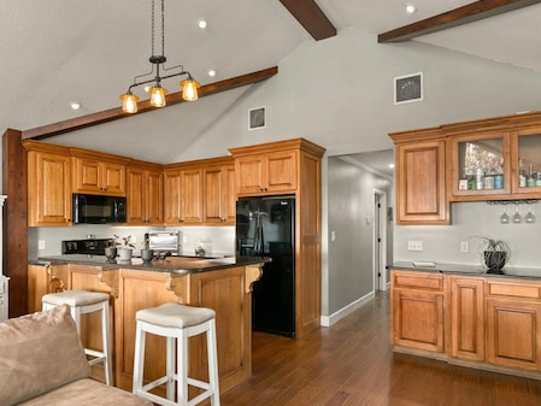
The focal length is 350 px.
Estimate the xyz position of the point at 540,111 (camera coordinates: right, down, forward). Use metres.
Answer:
(2.54, -0.86, 3.23)

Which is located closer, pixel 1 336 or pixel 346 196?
pixel 1 336

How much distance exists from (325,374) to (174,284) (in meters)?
1.70

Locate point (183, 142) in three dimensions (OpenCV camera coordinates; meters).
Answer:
(-1.50, -1.04, 6.32)

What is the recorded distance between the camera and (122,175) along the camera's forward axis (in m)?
5.78

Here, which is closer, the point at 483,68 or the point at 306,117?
the point at 483,68

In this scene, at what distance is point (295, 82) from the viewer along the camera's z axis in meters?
5.28

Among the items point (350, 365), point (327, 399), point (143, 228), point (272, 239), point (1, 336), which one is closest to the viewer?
point (1, 336)

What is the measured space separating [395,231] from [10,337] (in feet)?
12.5

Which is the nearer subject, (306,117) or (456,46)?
(456,46)

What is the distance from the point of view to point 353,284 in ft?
18.3

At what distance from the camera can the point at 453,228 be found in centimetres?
392

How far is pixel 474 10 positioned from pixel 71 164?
5023 mm

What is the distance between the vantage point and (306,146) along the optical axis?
455cm

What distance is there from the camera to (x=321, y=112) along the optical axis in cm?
505

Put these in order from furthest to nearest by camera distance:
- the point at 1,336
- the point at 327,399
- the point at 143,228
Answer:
the point at 143,228 > the point at 327,399 > the point at 1,336

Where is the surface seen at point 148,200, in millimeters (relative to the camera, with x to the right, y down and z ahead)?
(-2082, -31, 6244)

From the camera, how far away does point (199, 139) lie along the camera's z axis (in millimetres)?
6350

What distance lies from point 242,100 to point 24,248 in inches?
144

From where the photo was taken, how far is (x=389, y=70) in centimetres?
451

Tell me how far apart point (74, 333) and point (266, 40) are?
4.11 m

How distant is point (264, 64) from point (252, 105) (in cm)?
69

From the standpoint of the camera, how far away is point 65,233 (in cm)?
525
